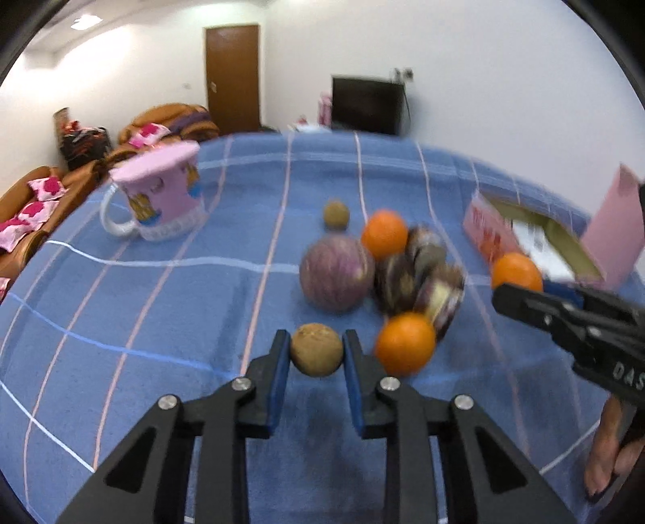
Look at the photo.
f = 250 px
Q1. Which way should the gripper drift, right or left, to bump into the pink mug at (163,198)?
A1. left

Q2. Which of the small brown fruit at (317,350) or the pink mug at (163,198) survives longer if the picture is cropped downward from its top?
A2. the small brown fruit

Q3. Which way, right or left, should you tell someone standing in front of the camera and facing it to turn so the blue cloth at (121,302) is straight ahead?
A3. right

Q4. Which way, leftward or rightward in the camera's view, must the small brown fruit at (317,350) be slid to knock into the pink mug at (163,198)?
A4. leftward

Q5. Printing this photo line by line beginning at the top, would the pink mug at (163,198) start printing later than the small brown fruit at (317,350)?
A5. no

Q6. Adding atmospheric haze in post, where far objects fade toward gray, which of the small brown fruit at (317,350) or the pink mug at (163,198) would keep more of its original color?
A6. the small brown fruit

